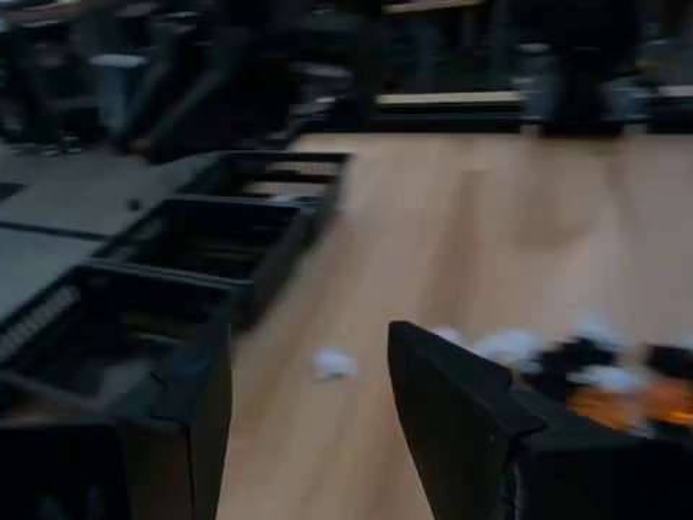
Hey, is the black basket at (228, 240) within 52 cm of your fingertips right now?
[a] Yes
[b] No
[a] Yes
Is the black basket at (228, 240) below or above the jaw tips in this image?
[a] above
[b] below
[a] above
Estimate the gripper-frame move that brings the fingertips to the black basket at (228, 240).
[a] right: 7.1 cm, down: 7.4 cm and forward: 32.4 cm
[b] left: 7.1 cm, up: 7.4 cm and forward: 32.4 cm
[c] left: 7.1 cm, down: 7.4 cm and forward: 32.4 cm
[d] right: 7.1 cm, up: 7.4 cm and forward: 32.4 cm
[c] left: 7.1 cm, down: 7.4 cm and forward: 32.4 cm
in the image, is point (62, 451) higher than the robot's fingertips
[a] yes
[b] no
[b] no
